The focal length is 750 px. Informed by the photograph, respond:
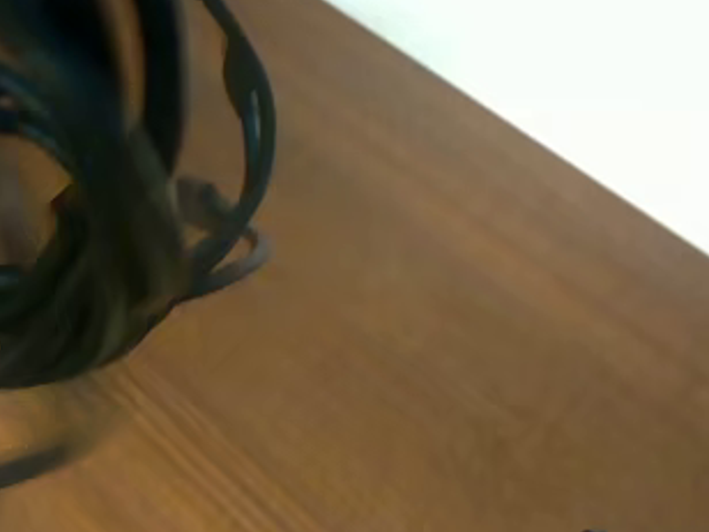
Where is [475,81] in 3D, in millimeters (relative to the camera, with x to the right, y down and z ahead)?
(105, -164, 692)

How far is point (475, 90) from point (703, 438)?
344 millimetres

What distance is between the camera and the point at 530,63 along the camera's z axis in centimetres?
64.5

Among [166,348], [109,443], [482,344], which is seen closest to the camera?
[109,443]

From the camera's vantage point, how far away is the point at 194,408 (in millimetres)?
502

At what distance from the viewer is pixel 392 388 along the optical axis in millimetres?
541

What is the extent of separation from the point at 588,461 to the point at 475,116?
0.316m

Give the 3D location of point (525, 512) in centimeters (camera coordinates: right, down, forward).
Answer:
(11.5, 16.7, 51.4)

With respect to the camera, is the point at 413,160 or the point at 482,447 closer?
the point at 482,447

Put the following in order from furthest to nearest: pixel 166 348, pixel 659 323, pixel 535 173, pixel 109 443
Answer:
pixel 535 173 > pixel 659 323 > pixel 166 348 > pixel 109 443

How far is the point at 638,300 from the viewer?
625 mm

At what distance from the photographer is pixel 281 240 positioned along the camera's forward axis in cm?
58.7

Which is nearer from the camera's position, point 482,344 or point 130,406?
point 130,406

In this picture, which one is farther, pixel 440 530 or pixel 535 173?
pixel 535 173

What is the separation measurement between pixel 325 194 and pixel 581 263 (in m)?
0.215

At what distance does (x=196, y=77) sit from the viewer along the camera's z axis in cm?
65.5

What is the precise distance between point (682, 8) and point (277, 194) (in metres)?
0.315

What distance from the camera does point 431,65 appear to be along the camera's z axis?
2.326 ft

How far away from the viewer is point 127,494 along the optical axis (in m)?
0.463

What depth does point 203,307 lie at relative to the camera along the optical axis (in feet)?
1.782

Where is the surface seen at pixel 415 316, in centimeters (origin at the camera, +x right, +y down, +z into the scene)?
(4.5, 3.9, 57.5)

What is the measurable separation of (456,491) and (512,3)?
1.247ft

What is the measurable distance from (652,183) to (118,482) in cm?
48.3
